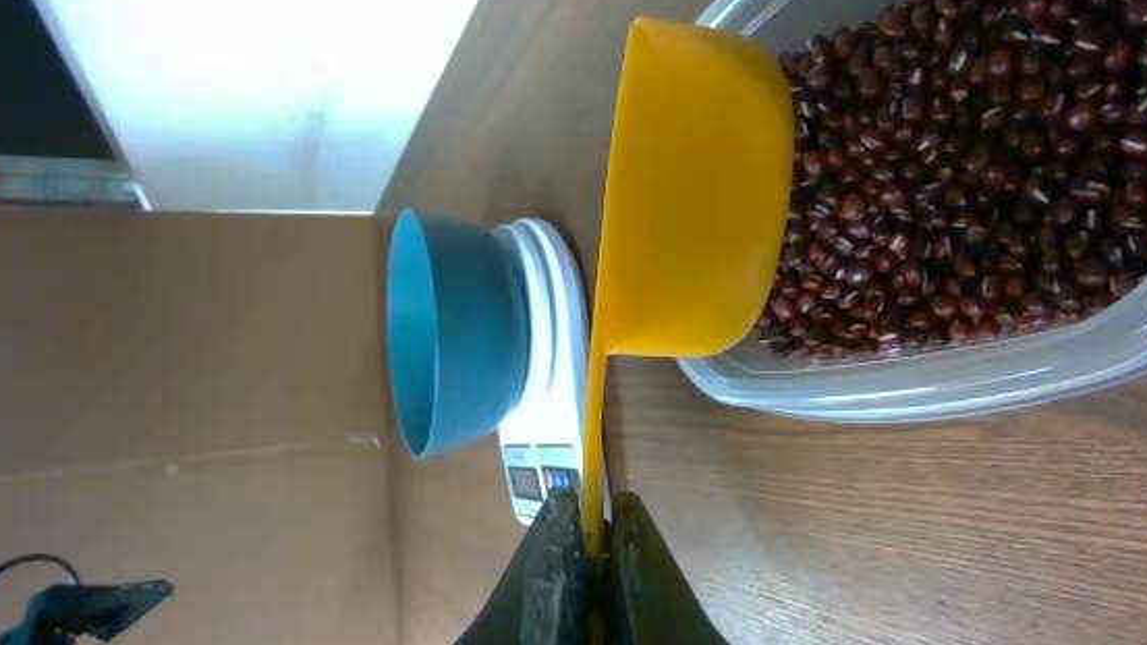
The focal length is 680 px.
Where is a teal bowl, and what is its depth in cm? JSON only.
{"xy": [459, 332], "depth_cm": 39.3}
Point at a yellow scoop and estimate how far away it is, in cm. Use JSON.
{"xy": [700, 175], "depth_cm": 11.1}
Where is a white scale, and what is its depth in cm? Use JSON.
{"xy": [542, 424], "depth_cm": 46.0}
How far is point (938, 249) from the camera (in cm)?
17.3
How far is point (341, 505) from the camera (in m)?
1.149
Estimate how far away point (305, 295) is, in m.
1.198
